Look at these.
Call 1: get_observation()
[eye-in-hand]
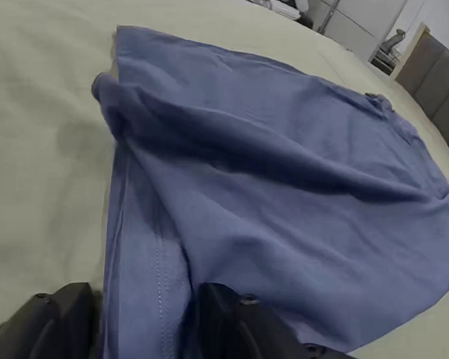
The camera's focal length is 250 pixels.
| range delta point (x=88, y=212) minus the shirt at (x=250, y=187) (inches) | -2.8 |
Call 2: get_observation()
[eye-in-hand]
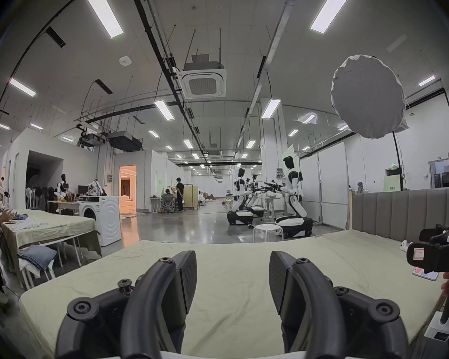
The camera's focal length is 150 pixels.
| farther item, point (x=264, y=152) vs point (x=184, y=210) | point (x=184, y=210) |
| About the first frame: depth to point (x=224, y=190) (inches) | 6.5 |
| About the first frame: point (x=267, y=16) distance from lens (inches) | 25.4 |
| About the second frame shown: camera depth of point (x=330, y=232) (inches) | 98.3 |
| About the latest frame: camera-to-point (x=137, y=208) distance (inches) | 265.2 |
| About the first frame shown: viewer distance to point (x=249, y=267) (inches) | 5.6 |
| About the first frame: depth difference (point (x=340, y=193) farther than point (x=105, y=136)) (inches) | 3.4 |
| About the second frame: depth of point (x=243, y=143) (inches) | 339.3 |
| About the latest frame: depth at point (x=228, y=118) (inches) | 309.2 |
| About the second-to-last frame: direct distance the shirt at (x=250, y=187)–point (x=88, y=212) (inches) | 4.3 |
